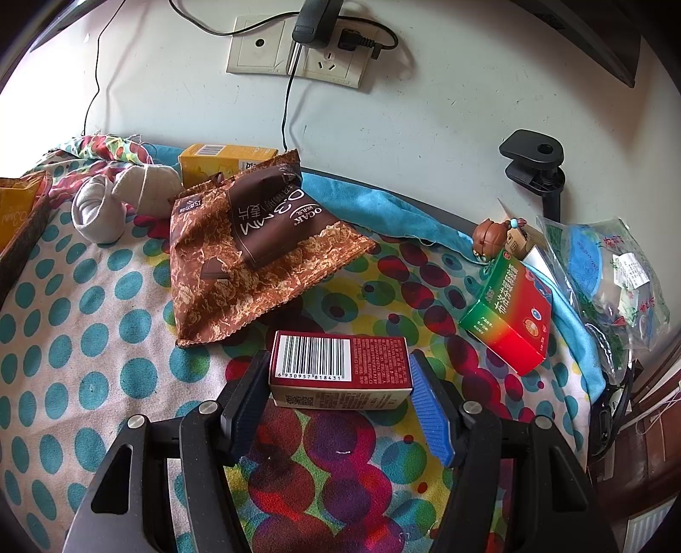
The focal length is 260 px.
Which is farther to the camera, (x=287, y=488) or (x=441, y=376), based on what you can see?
(x=441, y=376)

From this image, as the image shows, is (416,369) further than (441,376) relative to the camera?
No

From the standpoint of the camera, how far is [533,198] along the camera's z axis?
11.30 inches

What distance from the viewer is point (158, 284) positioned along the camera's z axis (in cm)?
14.4

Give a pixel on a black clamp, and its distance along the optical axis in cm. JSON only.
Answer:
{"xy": [536, 166], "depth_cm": 19.6}

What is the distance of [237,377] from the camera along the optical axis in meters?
0.12

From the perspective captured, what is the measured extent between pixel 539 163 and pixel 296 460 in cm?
32.0

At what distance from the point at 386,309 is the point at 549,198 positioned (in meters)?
0.26

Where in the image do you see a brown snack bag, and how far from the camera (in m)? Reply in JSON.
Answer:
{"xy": [256, 255], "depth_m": 0.131}

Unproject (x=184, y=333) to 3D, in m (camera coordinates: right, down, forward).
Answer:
(-0.083, 0.024, 0.121)

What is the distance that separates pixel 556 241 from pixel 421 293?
0.21 metres

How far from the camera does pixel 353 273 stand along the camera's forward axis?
0.20 meters

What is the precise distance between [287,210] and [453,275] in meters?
0.16

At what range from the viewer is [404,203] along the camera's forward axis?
26.7 centimetres

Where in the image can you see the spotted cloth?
[85, 340]

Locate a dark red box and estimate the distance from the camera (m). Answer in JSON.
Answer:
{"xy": [366, 362], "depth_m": 0.110}

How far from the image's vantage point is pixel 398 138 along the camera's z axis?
0.901 feet

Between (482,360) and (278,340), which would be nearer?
(278,340)

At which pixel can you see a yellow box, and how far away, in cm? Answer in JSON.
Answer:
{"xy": [226, 160], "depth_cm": 18.3}

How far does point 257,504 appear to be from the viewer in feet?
0.27

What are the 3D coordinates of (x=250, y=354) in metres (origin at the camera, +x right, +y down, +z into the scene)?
(-0.048, 0.035, 0.133)

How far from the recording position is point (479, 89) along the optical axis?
0.682 ft

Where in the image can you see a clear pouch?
(605, 272)
